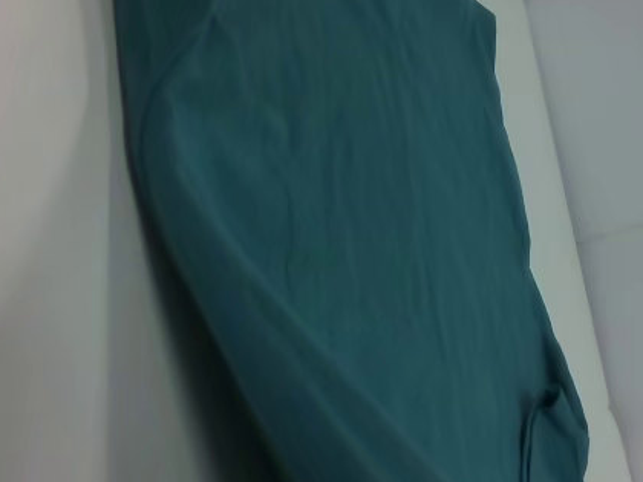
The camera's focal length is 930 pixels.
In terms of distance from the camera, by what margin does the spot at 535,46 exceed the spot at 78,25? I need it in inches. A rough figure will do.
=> about 35 inches
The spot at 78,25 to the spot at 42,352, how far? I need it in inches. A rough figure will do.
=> about 4 inches
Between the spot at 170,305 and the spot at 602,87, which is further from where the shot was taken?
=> the spot at 602,87
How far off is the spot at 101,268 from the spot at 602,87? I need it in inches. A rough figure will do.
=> about 37 inches
